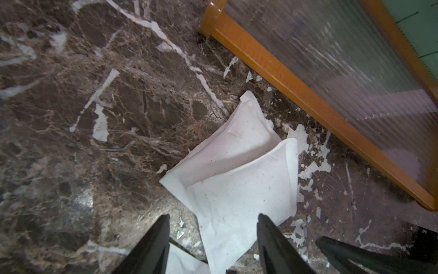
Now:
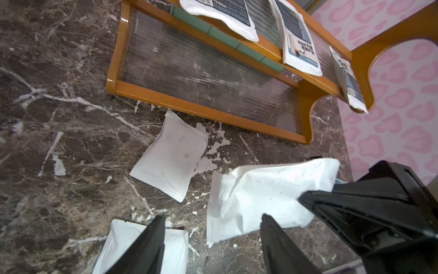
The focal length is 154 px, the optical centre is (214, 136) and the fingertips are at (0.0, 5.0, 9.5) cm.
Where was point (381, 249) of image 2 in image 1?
out of view
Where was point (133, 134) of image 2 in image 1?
[212, 111]
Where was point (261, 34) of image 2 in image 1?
out of view
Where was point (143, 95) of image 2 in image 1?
[251, 51]
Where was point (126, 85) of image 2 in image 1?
[232, 26]
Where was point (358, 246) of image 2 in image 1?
out of view
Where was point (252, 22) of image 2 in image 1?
out of view
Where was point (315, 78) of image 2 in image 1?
out of view
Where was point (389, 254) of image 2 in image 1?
out of view
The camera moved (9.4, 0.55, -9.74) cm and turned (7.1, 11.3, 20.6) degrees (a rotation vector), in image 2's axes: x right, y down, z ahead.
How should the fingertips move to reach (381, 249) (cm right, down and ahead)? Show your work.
In image 1: out of view, so can't triangulate
Depth ≈ 11.4 cm
Right of the camera ≈ 12.5 cm
Down from the camera ≈ 7.8 cm
Offset = (right, down, depth) - fingertips = (12.5, 7.8, 11.4) - (0.0, 5.0, 9.5) = (12.5, 2.8, 1.9) cm
If I closed now, would that point be between the fingertips? no
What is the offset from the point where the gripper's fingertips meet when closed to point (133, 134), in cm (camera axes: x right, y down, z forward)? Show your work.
In image 1: (212, 111)
Lens distortion: small
Corrected for the turn = (212, 111) rotated by (-7.1, -11.3, -20.6) degrees = (176, 137)
Shift in x = 176 - 133 = 43 px
Pixels from centre = 176 - 214 = -38 px
Depth = (focal length * move right - pixels from centre * move ahead) / shift = (154 * 9.4 - (-38) * (-9.74)) / 43 = (1447.6 - 370.12) / 43 = 1077.48 / 43 = 25.1 cm
Right of the camera = (x - centre x) * depth / focal length = (133 - 214) * 25.1 / 154 = -13.2 cm
Down from the camera = (y - centre y) * depth / focal length = (134 - 136) * 25.1 / 154 = -0.3 cm
Offset = (right, down, depth) - fingertips = (-13.2, -0.3, 25.1) - (0.0, 5.0, 9.5) = (-13.2, -5.3, 15.6) cm
If I closed now, would that point be between the fingertips? no
